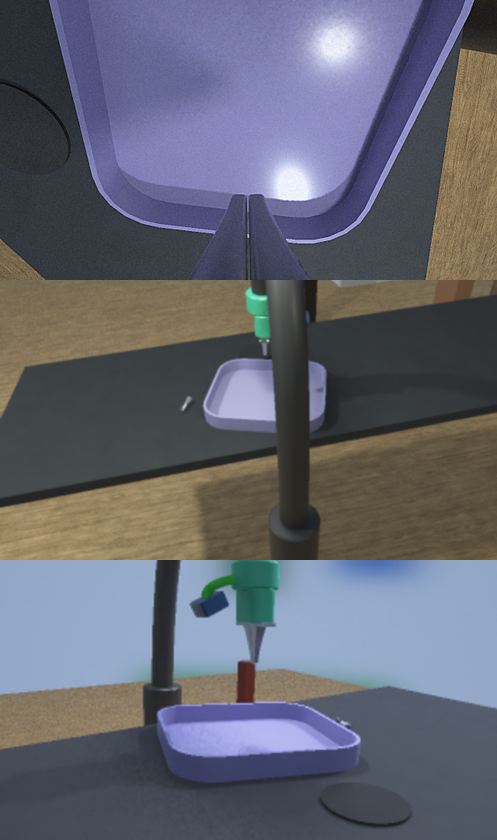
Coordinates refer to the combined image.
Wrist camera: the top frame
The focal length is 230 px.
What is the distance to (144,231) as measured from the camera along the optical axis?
30.4 centimetres

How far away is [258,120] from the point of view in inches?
8.66

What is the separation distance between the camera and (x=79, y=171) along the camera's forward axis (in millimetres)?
261

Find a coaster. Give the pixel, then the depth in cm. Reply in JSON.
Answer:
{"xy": [31, 133], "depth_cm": 23.5}

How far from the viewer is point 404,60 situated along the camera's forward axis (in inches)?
7.47

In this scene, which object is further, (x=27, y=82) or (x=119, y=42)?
(x=27, y=82)

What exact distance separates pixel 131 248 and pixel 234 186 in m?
0.186

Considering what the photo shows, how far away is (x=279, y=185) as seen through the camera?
256 millimetres

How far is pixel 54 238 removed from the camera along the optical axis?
0.318 m

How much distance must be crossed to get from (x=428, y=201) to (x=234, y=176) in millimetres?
219

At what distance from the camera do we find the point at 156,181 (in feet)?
0.851

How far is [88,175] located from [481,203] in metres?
1.920

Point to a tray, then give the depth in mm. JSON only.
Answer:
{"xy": [250, 103], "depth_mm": 212}

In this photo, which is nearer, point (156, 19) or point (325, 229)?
point (156, 19)

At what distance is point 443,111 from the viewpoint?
0.212m

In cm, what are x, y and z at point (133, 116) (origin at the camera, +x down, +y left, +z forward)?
(-2.2, 10.9, 22.3)

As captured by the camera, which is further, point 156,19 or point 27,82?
point 27,82

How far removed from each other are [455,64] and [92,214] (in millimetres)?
410

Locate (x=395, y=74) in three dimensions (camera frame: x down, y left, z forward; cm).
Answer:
(-5.4, -12.2, 19.5)
